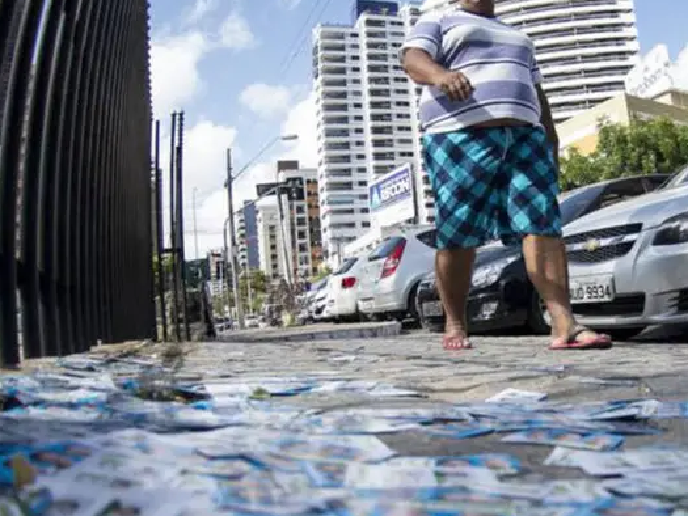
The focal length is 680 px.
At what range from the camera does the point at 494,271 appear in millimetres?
5532

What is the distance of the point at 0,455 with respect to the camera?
1.09 m

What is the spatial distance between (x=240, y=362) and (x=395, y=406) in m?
1.95

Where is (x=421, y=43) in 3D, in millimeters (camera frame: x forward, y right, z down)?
(3502, 400, -1100)

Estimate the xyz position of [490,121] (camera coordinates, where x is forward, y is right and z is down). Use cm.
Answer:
(336, 73, -68)

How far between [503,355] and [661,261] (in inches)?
48.4

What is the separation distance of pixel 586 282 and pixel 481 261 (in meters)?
1.65

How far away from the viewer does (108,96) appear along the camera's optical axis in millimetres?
4492

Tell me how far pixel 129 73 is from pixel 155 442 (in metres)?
4.92

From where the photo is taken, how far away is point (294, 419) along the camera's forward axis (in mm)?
1499

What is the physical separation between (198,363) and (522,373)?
67.5 inches

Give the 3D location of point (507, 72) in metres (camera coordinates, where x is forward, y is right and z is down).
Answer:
(3.44, 0.84, -0.94)

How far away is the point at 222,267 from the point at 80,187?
1443 inches

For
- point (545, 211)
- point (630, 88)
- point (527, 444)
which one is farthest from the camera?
point (630, 88)

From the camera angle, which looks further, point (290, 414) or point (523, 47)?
point (523, 47)

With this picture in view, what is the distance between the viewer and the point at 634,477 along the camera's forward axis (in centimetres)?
101

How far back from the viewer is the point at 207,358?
3.88 meters

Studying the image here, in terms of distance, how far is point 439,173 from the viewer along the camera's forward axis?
355cm

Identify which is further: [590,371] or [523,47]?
[523,47]

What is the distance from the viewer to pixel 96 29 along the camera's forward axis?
382 centimetres

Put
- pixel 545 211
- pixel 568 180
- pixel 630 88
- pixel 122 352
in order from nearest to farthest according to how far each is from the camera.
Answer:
pixel 545 211, pixel 122 352, pixel 568 180, pixel 630 88

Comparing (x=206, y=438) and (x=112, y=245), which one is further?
(x=112, y=245)

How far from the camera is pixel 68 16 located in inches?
122
